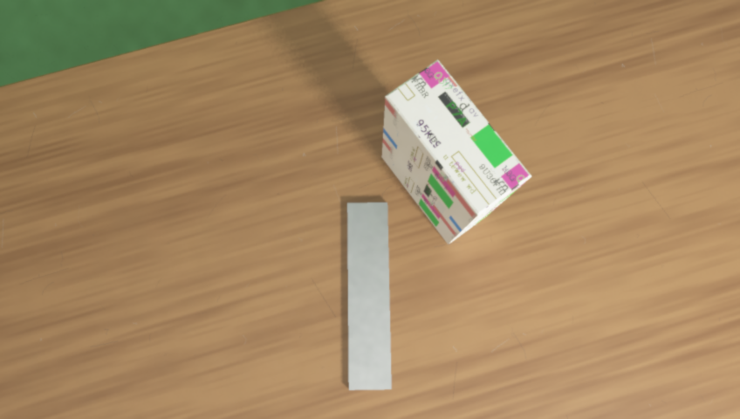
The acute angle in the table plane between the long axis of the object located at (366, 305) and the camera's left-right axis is 89 deg.
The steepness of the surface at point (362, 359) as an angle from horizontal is 0 deg.
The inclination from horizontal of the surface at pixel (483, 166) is 0 deg.
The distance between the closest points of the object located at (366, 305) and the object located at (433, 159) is 14 mm.
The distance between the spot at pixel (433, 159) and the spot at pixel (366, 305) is 117 mm.
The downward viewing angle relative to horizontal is 79 deg.
